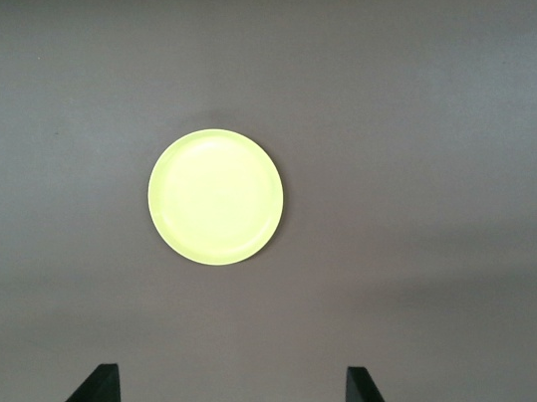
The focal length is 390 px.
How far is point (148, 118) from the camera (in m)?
0.53
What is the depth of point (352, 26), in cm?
49.7
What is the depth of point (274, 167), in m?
0.52
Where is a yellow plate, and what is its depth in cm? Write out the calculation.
Position in the image: (215, 195)
Edges: (147, 197), (283, 197)
Span in pixels = 283 - 147 = 136 px
Real span ~ 18.7 cm
Distance = focal length * real span / span in pixels = 390 * 18.7 / 136 = 53.6 cm
